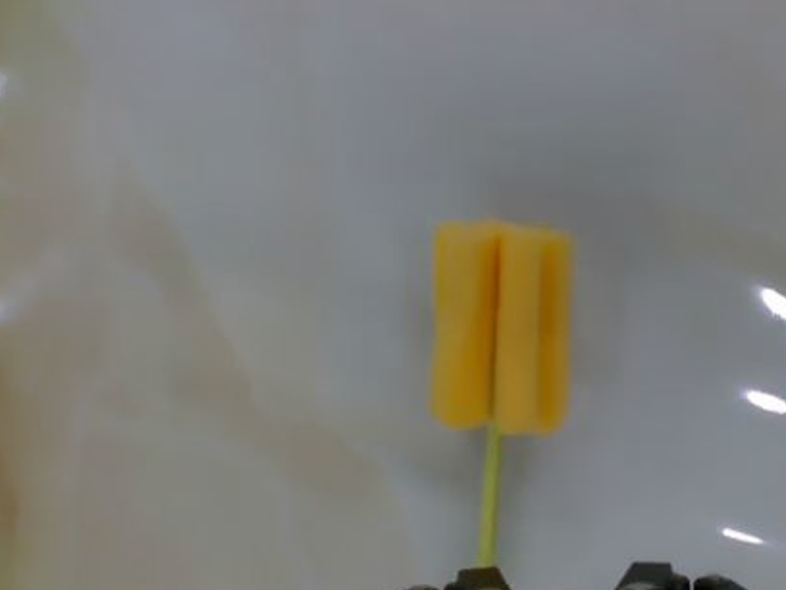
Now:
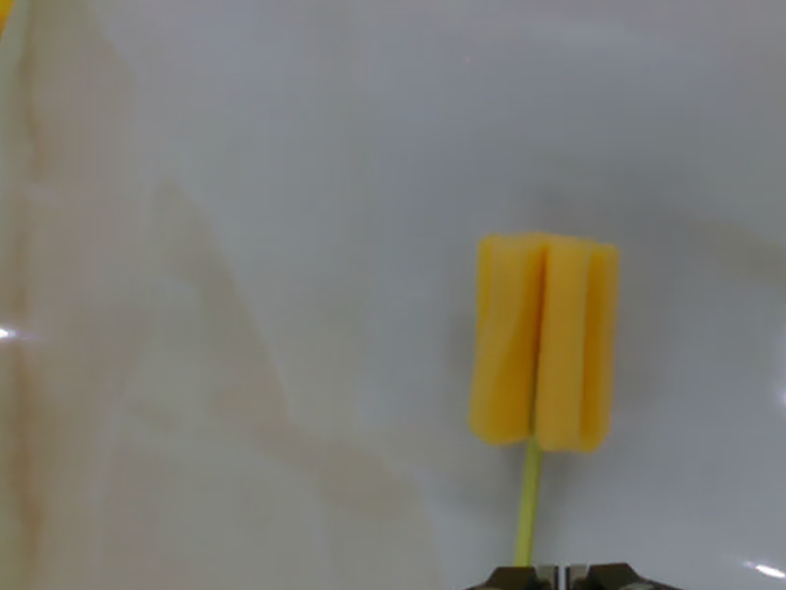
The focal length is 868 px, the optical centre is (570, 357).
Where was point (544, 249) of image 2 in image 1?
[497, 238]
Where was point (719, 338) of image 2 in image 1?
[676, 317]
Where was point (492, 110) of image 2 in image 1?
[447, 91]
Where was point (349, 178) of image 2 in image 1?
[306, 162]
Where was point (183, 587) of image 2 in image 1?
[157, 566]
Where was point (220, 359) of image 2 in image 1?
[183, 345]
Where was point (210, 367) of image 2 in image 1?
[174, 353]
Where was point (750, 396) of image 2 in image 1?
[706, 373]
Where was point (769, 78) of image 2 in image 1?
[726, 54]
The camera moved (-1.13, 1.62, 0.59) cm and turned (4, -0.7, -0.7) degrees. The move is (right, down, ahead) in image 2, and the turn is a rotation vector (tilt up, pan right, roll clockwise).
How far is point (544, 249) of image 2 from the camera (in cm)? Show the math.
In image 1: (497, 238)
Lens distortion: small
Corrected for the turn = (497, 238) rotated by (-4, 0.7, 0.7) degrees = (509, 299)
Parallax in y = 299 − 249 = 50 px
Pixels from centre = 299 − 357 = -58 px
Depth = (focal length × move down − pixels from centre × move ahead) / parallax = (868 × 1.62 − (-58) × 0.59) / 50 = (1406.16 − (-34.22)) / 50 = 1440.38 / 50 = 28.8 cm
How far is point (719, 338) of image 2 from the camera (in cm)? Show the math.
In image 1: (676, 317)
Lens distortion: small
Corrected for the turn = (676, 317) rotated by (-4, 0.7, 0.7) degrees = (687, 379)
Parallax in y = 379 − 338 = 41 px
Pixels from centre = 379 − 357 = 22 px
Depth = (focal length × move down − pixels from centre × move ahead) / parallax = (868 × 1.62 − 22 × 0.59) / 41 = (1406.16 − 12.98) / 41 = 1393.18 / 41 = 34.0 cm
